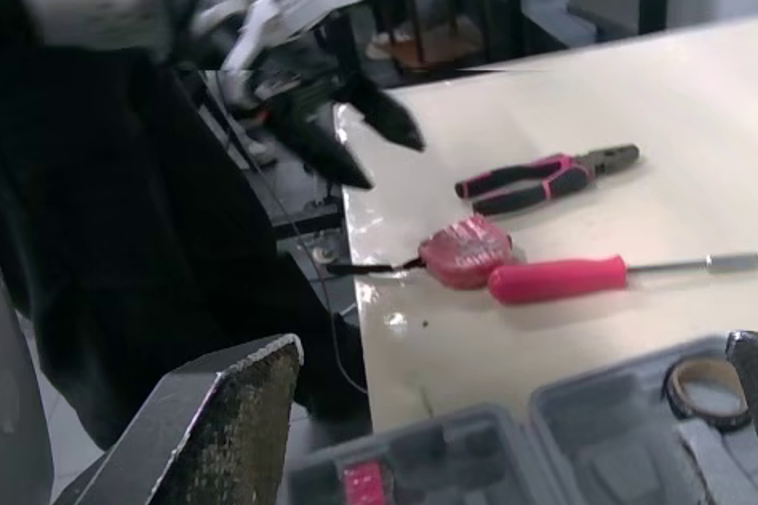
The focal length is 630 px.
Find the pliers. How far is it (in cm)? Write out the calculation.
Position in the image: (555, 176)
Endpoints: (468, 199), (639, 158)
Size in the image = √((639 - 468)² + (199 - 158)²) = 176 px
Real size ≈ 14.3 cm
Depth = focal length · real size / size in the image = 630 · 14.3 / 176 = 51.2 cm
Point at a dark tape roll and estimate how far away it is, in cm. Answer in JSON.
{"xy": [707, 371], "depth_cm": 31.8}
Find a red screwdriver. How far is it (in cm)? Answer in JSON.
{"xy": [515, 283], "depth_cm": 39.3}
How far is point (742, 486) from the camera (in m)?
0.268
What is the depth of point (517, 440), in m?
0.294
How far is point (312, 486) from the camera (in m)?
0.287
